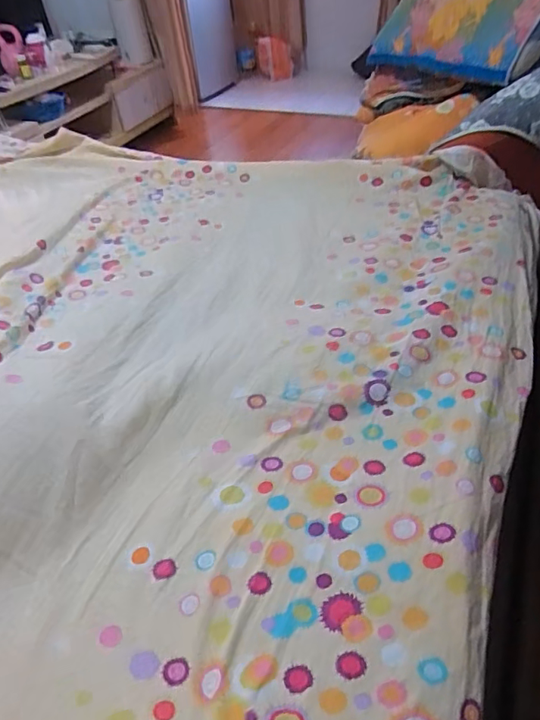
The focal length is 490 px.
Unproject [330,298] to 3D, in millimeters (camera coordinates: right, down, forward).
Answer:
(124, -122, 1007)

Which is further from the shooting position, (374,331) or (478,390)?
(374,331)

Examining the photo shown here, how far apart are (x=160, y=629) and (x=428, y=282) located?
2.573ft

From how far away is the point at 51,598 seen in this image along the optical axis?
1.931 feet

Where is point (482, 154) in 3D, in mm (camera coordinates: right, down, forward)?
(548, -526, 1284)

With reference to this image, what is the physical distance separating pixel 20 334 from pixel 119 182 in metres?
0.748

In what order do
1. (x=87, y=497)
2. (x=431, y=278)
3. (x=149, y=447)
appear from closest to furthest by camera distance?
(x=87, y=497) < (x=149, y=447) < (x=431, y=278)

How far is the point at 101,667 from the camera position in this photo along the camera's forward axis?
1.737 feet

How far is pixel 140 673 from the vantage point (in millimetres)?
526

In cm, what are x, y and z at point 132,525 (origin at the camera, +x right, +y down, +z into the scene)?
(-18.6, 22.5, 66.6)

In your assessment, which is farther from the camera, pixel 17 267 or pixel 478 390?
pixel 17 267

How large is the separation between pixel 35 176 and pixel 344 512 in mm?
1558

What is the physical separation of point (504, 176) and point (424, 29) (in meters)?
0.604

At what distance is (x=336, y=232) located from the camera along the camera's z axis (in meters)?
1.227

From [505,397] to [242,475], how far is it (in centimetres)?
42.2

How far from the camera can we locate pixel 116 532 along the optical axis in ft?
2.158

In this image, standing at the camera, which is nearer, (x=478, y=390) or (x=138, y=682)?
(x=138, y=682)

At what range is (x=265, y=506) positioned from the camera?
26.44 inches

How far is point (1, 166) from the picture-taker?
5.605 feet

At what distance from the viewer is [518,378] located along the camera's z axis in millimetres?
799

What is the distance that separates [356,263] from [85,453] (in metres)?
0.692

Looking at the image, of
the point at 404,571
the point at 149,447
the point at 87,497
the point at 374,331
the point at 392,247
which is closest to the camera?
the point at 404,571

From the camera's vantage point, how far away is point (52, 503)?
662 mm
